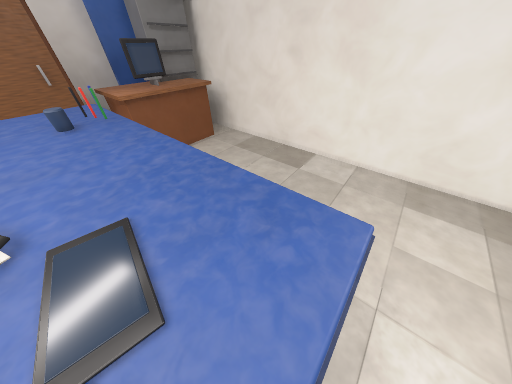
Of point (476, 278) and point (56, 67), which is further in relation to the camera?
point (56, 67)

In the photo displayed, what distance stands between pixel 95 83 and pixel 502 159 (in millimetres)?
4341

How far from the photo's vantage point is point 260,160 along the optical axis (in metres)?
2.209

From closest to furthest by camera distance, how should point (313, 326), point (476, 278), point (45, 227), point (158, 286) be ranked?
point (313, 326) → point (158, 286) → point (45, 227) → point (476, 278)

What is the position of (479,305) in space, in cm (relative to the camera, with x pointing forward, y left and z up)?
(96.7, -119.2, -60.5)

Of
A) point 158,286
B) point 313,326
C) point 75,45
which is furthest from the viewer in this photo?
point 75,45

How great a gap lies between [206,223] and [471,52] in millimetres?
2027

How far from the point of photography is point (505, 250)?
3.989 ft

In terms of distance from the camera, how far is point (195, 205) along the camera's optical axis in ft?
1.673

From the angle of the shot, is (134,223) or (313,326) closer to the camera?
(313,326)

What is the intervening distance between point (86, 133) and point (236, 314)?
119.0 centimetres

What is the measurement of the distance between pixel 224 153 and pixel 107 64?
202.5 centimetres

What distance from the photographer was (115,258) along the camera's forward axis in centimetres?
37.4

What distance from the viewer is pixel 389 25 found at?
139.1 cm

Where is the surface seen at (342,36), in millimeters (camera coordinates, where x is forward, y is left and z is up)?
(1593, -760, 1366)

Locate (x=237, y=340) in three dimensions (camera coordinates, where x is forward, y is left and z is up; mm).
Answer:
(276, 28, -226)

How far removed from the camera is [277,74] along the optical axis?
212.2 cm

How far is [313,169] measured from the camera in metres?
2.033

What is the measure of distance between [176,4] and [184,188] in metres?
2.907

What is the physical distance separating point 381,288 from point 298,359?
107.2 centimetres

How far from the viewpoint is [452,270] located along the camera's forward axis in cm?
111.6

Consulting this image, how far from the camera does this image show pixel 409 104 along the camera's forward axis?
5.056 feet

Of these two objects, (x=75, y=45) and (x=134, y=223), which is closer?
(x=134, y=223)
